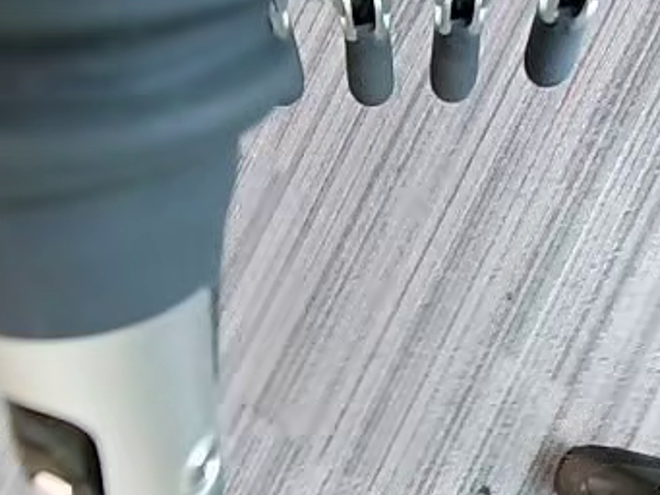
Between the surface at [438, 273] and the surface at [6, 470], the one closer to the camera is the surface at [438, 273].
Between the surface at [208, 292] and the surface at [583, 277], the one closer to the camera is the surface at [208, 292].
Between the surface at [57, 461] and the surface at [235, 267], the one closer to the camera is the surface at [57, 461].
